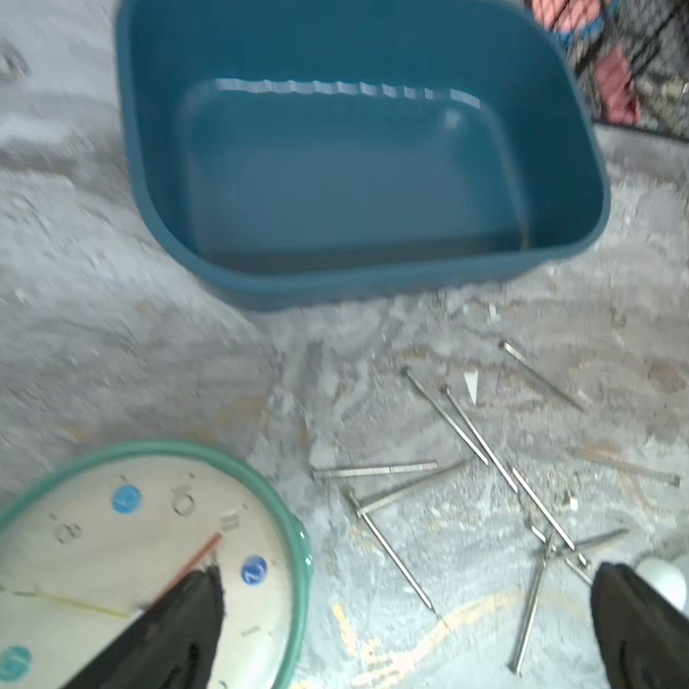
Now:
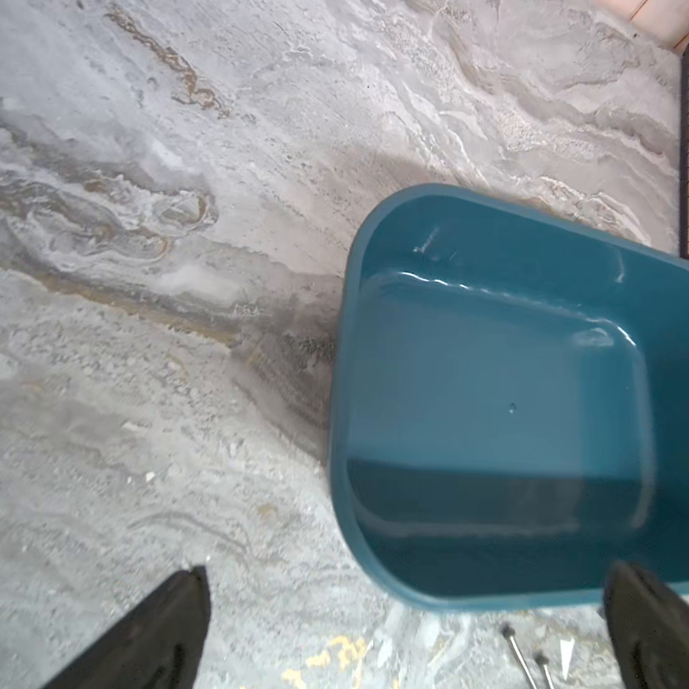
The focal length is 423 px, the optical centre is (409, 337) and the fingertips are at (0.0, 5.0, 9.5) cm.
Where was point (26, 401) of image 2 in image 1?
out of view
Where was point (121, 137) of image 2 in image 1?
out of view
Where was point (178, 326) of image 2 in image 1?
[14, 170]
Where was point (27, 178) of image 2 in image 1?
out of view
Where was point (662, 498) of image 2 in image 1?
[542, 238]
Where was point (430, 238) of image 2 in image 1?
[213, 31]
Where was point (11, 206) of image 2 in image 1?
out of view
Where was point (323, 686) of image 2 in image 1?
[233, 437]
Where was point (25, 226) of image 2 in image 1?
out of view
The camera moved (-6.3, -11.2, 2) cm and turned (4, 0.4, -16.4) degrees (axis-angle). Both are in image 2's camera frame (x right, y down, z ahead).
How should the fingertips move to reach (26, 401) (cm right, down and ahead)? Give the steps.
Match in image 1: out of view, so can't triangulate
Depth ≈ 16.9 cm
Right of the camera ≈ -15.4 cm
Down from the camera ≈ 2.4 cm
Offset = (right, down, depth) − fingertips = (-15.4, 2.4, 16.9) − (0.0, 5.0, 9.5) = (-15.4, -2.6, 7.4) cm
Is that point where the fingertips would close? no
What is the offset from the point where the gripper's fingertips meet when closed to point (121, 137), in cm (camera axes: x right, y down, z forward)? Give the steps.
Match in image 1: out of view, so can't triangulate
Depth ≈ 20.3 cm
Right of the camera ≈ -13.9 cm
Down from the camera ≈ -9.1 cm
Offset = (right, down, depth) − fingertips = (-13.9, -9.1, 20.3) − (0.0, 5.0, 9.5) = (-13.9, -14.1, 10.8) cm
Is that point where the fingertips would close? no
